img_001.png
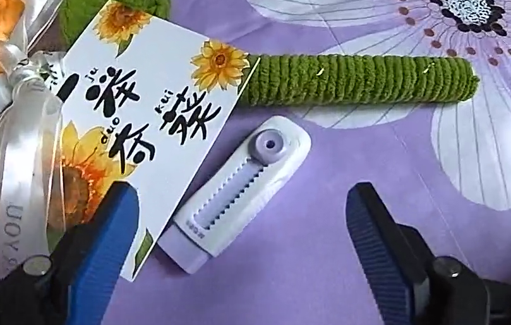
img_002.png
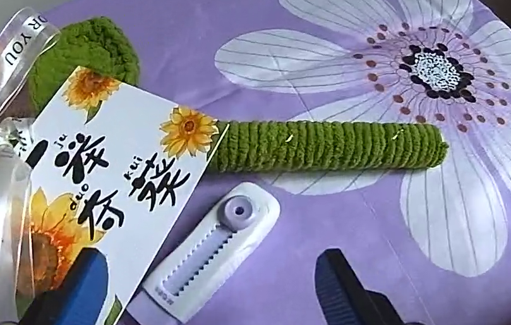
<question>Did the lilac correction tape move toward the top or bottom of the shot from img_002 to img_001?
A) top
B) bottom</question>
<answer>A) top</answer>
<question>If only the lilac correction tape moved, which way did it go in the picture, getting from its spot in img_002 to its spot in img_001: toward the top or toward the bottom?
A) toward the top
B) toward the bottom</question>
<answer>A) toward the top</answer>
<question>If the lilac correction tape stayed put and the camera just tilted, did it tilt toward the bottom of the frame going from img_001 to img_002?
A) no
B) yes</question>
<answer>A) no</answer>
